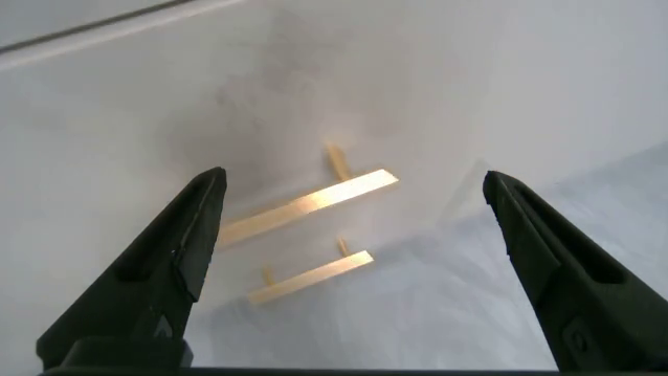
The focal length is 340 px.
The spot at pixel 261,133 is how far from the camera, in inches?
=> Estimated at 7.8 in.
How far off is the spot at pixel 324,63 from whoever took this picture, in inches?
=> Maybe 6.8 in.
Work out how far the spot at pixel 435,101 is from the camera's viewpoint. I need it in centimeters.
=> 24.1 cm or so.
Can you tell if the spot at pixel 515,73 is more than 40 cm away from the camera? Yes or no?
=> no
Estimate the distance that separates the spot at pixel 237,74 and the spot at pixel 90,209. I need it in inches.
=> I get 4.8 in.
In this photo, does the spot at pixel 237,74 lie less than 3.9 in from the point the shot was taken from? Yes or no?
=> no
